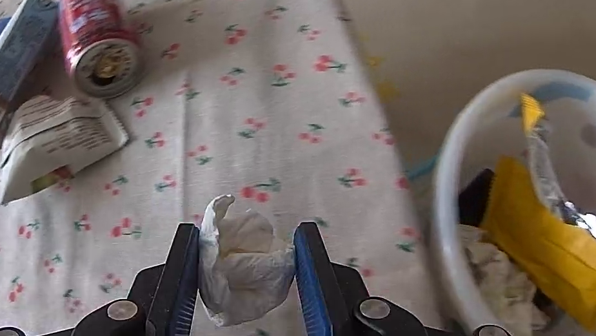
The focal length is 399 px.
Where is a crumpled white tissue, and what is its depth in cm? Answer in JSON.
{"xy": [242, 271], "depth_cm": 10.8}
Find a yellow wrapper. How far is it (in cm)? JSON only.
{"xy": [549, 249], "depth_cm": 18.1}
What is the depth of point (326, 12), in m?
0.255
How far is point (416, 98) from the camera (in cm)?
54.9
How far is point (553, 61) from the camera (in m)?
0.513
